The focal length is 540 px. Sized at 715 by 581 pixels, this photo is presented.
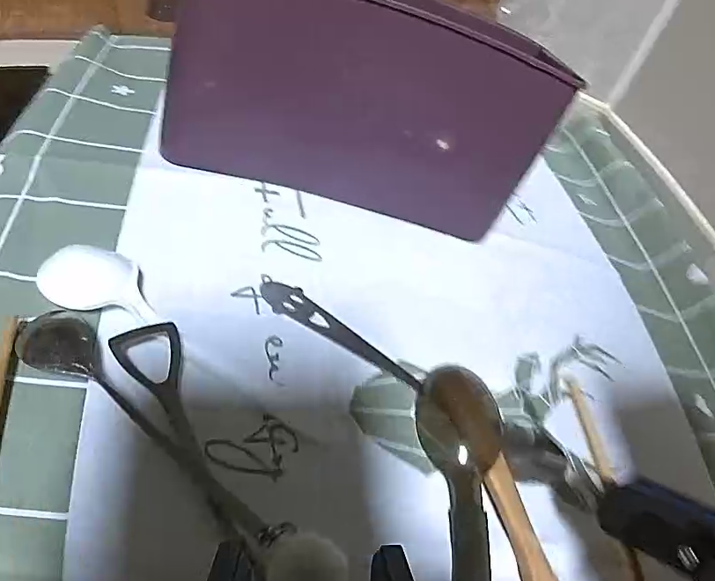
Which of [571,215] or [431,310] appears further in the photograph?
[571,215]

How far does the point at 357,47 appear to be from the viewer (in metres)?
0.220

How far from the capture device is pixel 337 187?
0.886ft

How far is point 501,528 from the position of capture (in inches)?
6.77

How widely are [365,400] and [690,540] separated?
0.121m

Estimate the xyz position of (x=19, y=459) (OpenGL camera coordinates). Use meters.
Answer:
(-0.100, -0.046, -0.132)

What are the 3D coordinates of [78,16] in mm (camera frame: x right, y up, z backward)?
(-200, 225, -339)

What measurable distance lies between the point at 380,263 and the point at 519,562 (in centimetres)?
14.5

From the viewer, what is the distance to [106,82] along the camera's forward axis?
11.76 inches

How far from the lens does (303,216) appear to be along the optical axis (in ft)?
0.850

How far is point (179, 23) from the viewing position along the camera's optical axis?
212mm

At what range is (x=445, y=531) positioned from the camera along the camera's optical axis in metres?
0.165

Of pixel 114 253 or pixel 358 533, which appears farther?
pixel 114 253

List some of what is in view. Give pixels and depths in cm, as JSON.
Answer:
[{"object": "pom-pom charm", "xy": [305, 567], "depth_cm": 14.1}, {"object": "purple holder", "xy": [358, 105], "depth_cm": 24.0}]

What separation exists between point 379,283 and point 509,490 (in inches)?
4.17

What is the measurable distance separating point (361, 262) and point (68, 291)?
0.128 metres

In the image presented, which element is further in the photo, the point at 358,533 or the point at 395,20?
the point at 395,20

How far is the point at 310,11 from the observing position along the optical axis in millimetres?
209
